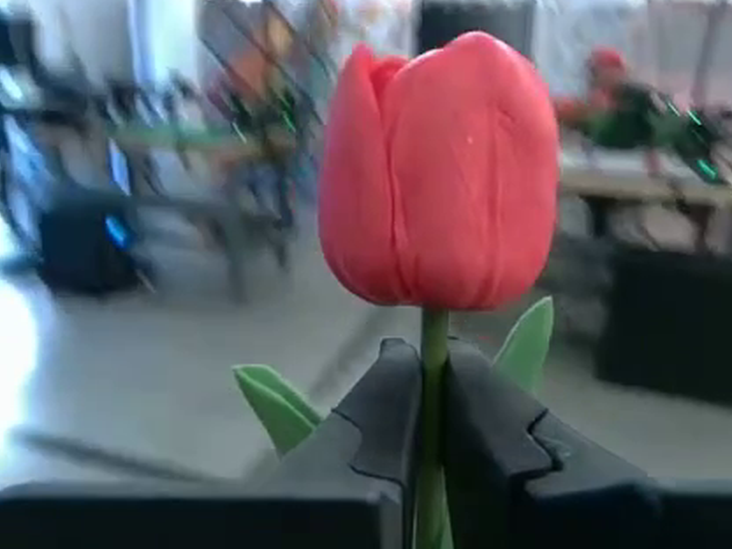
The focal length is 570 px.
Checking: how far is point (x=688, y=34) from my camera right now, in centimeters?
I'd estimate 329.3 cm.
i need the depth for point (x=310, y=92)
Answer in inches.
Around 192.0 in.
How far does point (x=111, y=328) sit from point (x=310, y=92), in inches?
About 112.5 in.
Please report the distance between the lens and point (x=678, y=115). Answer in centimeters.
It's about 250.3 cm away.
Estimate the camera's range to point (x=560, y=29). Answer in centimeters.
Point (x=560, y=29) sits about 414.2 cm away.
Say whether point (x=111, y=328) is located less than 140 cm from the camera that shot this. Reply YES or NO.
NO
